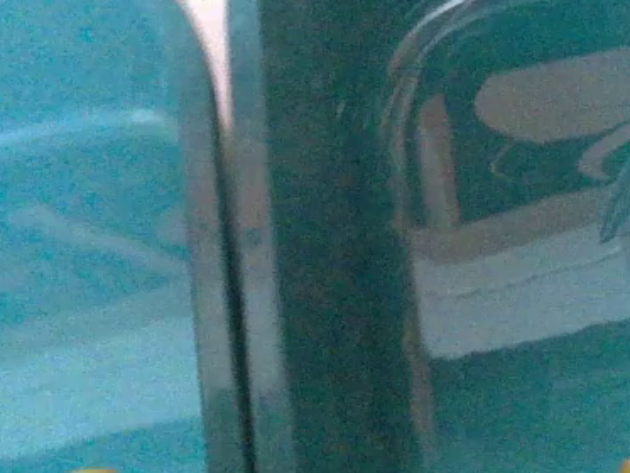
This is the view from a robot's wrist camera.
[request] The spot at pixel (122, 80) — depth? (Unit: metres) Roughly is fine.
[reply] 0.18 metres.
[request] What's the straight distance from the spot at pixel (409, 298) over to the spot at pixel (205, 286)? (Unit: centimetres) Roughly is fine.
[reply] 7 centimetres.
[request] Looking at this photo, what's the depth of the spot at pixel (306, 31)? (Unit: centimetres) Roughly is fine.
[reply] 13 centimetres.
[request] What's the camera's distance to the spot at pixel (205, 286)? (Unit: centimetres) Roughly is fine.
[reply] 10 centimetres.
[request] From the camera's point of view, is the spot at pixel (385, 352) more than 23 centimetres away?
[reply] No.
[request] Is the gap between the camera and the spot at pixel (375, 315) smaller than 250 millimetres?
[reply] Yes.
